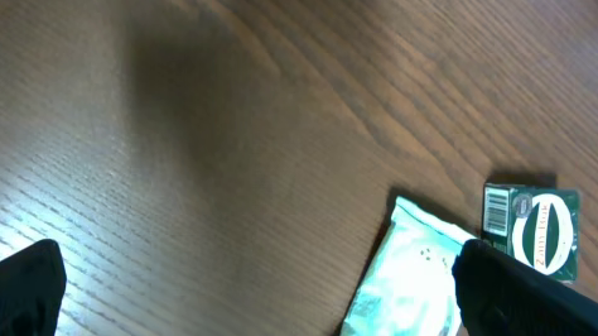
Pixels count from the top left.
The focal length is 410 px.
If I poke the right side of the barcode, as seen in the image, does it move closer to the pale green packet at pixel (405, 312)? yes
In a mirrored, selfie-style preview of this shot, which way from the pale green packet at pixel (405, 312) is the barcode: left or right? left
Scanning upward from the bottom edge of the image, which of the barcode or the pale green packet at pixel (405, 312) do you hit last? the barcode
